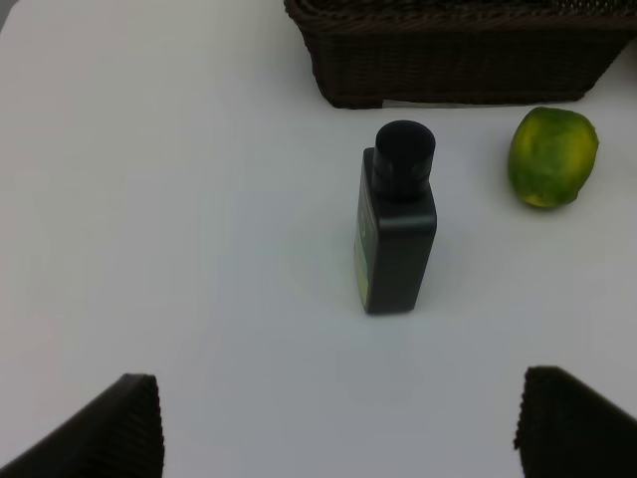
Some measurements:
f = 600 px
Operator: what depth is the dark basket located at (459, 60) at
Don't use digits.
Robot: Nineteen inches.
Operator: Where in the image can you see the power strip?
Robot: Can't see any power strip.
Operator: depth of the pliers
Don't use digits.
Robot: Not in view.
Operator: Point to the green fruit.
Robot: (552, 157)
